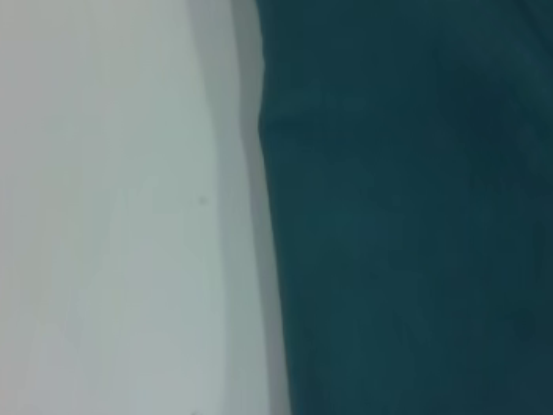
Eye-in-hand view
please estimate depth for the point at (x=534, y=376)
Measure in millimetres. Just the number.

217

Distance of the point at (x=302, y=401) from the lens? Measure in millimetres. Just the number.

200

What's the depth of the point at (x=35, y=154) in this frame? Measure in millimetres. Just the number.

198

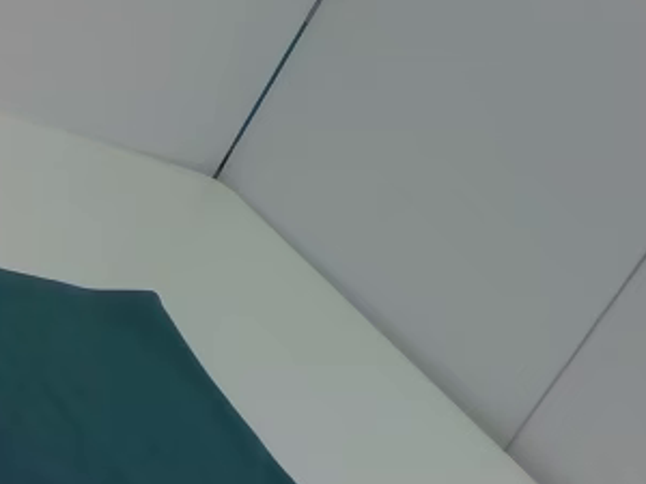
please estimate depth for the point at (x=293, y=145)
Measure in millimetres. Just the number.

1139

Distance of the point at (x=186, y=160) from the lens? Measure in millimetres. Just the number.

1154

What's the depth of the point at (x=464, y=39) in this frame? Measure in millimetres. Just the number.

1047

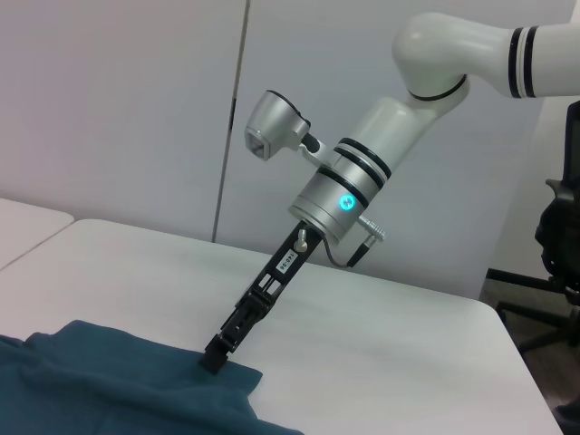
please estimate depth for the point at (x=87, y=420)
Measure in millimetres. Just the number.

405

Distance of the point at (x=486, y=149) from the lens? Measure in millimetres. Just the number.

704

What's the depth of the point at (x=171, y=247) in this frame? Measure in millimetres. Just the number.

729

